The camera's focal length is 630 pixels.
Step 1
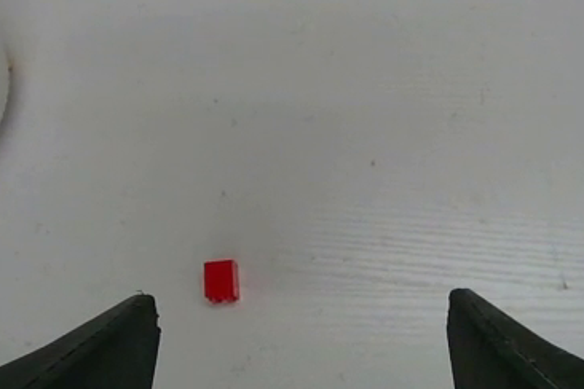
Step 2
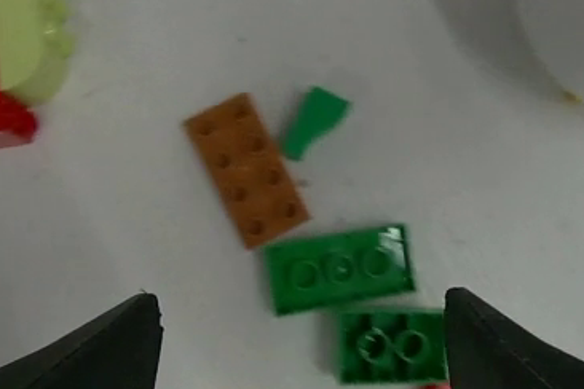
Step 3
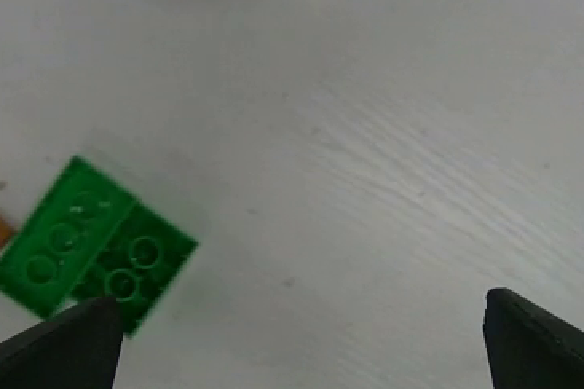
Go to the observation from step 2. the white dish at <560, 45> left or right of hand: right
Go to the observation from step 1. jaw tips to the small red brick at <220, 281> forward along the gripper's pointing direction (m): 0.112
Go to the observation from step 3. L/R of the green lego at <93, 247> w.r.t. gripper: left
